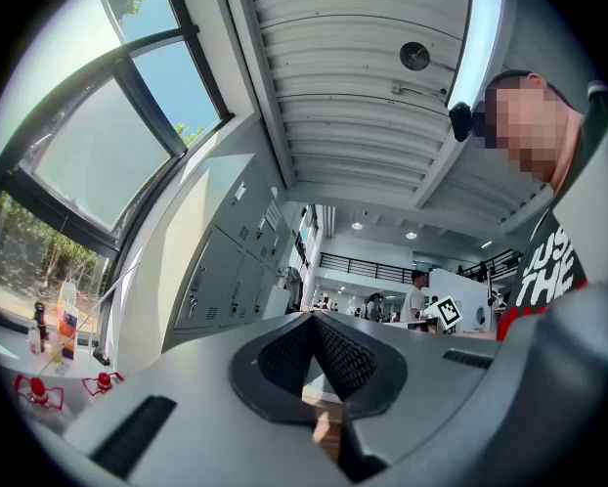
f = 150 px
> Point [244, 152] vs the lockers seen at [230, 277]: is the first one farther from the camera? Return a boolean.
true
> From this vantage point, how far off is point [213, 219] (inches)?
Its depth is about 22.6 inches.
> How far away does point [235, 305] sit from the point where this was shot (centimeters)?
Somewhere near 81.0 centimeters.
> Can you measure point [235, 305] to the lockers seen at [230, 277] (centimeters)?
Close to 20.7 centimeters.
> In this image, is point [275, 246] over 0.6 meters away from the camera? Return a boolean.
true
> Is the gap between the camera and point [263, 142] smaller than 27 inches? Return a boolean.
false
